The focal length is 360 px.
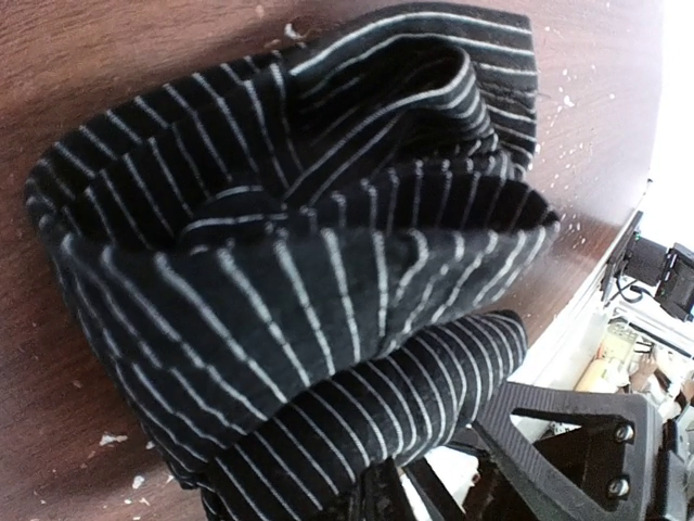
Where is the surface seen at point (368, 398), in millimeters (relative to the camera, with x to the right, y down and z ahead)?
(2, 24, 65)

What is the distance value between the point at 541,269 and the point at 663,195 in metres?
0.61

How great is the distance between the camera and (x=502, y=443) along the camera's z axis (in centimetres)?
8.7

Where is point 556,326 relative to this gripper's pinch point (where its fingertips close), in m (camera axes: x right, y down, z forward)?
(0.182, -0.002, 0.204)

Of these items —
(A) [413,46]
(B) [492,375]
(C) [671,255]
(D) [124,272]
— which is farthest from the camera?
(C) [671,255]

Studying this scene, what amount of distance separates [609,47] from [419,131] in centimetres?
22.8

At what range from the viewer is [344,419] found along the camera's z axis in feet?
0.20

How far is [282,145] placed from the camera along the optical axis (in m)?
0.06

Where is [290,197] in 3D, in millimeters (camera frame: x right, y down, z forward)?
(-11, -13, 60)

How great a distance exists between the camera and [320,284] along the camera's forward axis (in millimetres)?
46

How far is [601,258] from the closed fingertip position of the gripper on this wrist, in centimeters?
37.6

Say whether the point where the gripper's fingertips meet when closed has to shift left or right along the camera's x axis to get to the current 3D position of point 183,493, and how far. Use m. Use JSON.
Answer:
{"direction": "left", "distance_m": 0.055}

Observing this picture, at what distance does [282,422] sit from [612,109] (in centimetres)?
29.2

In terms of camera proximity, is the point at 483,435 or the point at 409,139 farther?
the point at 483,435

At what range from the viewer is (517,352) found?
0.09 m

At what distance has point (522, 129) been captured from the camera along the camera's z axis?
0.08 metres

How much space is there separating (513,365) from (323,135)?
0.08 m

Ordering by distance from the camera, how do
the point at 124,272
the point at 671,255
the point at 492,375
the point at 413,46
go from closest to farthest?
the point at 124,272
the point at 413,46
the point at 492,375
the point at 671,255

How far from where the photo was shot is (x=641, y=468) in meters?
0.07

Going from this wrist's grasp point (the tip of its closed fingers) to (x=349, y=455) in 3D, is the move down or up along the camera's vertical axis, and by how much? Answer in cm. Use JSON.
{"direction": "up", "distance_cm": 1.9}

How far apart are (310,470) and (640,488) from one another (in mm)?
94

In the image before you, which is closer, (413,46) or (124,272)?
(124,272)

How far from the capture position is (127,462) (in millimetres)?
74

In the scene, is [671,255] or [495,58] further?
[671,255]

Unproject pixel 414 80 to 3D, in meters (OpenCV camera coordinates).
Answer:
(0.011, -0.036, 0.061)

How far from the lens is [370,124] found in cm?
6.2

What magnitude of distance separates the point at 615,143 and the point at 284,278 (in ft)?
1.04
